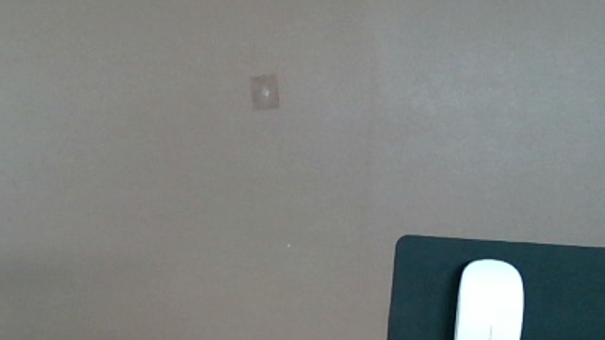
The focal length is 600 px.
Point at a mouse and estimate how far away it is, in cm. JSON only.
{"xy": [490, 287], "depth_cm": 53.4}
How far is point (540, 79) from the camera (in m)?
0.531
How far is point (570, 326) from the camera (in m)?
0.559
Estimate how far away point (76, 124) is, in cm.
52.8
